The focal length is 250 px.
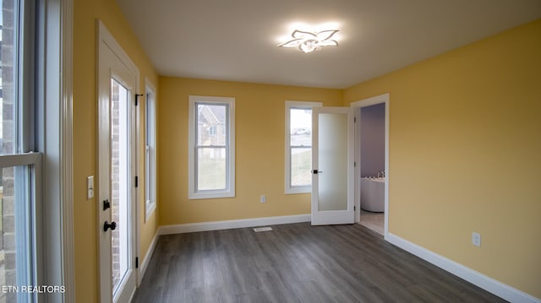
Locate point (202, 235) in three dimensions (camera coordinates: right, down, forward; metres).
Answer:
(-1.09, 1.35, 4.05)

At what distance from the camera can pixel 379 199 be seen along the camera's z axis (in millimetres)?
5562

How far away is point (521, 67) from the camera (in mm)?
2326

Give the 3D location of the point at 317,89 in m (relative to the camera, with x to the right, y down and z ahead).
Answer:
(0.91, -1.22, 4.93)

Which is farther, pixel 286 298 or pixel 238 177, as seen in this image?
pixel 238 177

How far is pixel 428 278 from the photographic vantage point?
282cm

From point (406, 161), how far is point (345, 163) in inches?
48.0

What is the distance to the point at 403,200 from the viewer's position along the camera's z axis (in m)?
3.65

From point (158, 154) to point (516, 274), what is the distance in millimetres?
4556

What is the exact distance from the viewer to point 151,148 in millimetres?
3609

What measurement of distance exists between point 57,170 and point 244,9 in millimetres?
1726

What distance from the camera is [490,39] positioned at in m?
2.56

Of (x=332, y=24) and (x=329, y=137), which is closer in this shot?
(x=332, y=24)

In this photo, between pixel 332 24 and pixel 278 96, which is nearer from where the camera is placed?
pixel 332 24

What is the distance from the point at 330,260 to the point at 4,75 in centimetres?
333

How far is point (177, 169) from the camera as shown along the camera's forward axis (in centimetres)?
416

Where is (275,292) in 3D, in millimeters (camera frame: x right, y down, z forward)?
(46, 1406, 2525)

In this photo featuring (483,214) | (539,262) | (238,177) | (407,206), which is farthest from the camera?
(238,177)

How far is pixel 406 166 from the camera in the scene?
3.62m

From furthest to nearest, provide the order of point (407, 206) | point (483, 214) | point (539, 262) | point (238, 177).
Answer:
point (238, 177) → point (407, 206) → point (483, 214) → point (539, 262)

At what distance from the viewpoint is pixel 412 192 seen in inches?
138

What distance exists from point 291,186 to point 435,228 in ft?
7.71

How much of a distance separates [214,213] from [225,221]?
0.80ft
